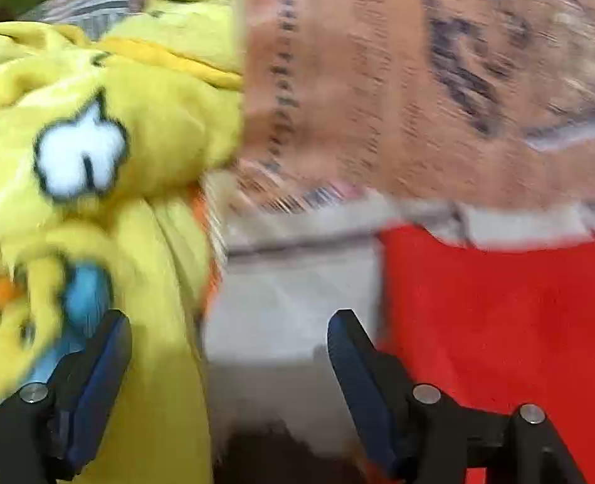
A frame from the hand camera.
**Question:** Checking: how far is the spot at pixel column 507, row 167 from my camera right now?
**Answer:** 21.0 cm

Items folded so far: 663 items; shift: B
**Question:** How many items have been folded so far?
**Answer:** So far, 663 items have been folded.

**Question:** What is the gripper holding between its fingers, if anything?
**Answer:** Nothing

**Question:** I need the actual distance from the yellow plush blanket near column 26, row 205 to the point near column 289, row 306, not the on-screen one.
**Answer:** 13.2 cm

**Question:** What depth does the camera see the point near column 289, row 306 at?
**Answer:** 19.5 cm

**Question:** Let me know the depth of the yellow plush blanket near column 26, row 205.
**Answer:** 11.7 cm

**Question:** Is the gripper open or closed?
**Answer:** The gripper is open.

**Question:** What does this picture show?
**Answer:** A blurry close-up of a two-fingered gripper over several fabrics, including a fuzzy yellow one with cartoon designs, a plain red one and a brownish-orange one with dark printed lettering.

